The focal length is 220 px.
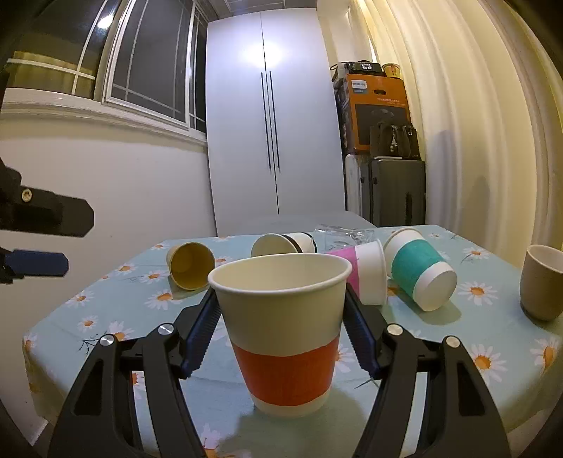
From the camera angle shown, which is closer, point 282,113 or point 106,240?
point 106,240

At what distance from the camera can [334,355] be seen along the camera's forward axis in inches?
3.78

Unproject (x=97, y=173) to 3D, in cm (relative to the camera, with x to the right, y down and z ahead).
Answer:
(-65.4, -22.0, 55.5)

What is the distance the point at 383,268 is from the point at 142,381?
9.51 inches

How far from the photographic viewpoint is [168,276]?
0.340m

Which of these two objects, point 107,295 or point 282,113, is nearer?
point 107,295

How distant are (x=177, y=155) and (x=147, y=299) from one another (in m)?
1.126

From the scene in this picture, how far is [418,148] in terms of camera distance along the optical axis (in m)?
0.987

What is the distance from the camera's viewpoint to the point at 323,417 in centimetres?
10.0

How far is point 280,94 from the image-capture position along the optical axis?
1.360 metres

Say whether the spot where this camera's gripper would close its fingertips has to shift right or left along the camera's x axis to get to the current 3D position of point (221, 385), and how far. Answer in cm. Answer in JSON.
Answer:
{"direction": "left", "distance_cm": 4.5}

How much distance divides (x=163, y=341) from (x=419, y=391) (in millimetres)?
164

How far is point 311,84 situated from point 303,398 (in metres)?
1.734

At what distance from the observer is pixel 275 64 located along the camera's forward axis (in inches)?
50.77

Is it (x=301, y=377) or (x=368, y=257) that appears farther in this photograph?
(x=368, y=257)

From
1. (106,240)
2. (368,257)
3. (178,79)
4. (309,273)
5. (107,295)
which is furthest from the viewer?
(178,79)

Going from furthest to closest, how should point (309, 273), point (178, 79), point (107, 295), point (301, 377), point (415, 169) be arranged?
point (178, 79) → point (415, 169) → point (107, 295) → point (309, 273) → point (301, 377)

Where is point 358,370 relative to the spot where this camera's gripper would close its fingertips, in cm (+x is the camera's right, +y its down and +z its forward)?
(6.1, 6.9, 0.7)

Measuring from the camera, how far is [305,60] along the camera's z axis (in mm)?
1261

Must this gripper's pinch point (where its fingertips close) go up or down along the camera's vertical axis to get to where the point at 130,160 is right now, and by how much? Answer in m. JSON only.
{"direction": "up", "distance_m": 0.354}

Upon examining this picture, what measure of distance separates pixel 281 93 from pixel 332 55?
67.1 centimetres

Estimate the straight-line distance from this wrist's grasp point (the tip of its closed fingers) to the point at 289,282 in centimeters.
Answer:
1.3

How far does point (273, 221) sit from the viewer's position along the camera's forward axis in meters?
0.855

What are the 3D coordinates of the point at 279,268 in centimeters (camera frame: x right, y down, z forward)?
(0.1, 2.2, 14.0)

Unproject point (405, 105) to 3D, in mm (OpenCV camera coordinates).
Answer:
(816, -828, 1033)

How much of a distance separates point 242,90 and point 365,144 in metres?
0.989

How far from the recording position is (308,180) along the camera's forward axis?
1.520m
